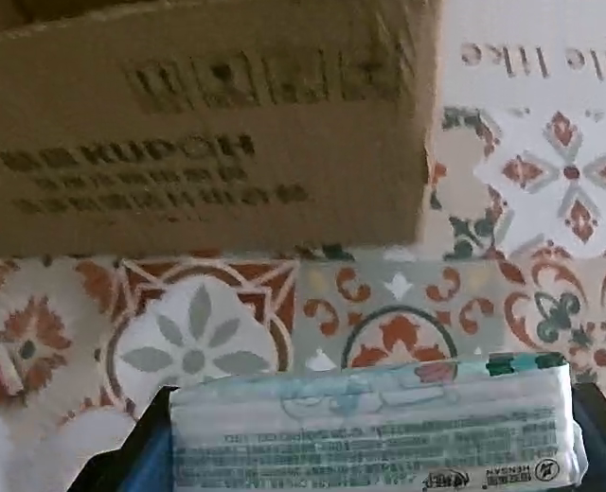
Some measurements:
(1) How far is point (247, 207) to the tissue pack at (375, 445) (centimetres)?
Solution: 15.8 centimetres
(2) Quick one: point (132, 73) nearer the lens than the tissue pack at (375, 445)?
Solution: no
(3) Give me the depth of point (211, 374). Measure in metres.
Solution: 0.256 metres
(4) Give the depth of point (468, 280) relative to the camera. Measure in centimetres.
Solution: 25.9 centimetres
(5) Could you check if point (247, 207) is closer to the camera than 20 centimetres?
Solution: no
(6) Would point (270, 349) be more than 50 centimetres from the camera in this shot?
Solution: no
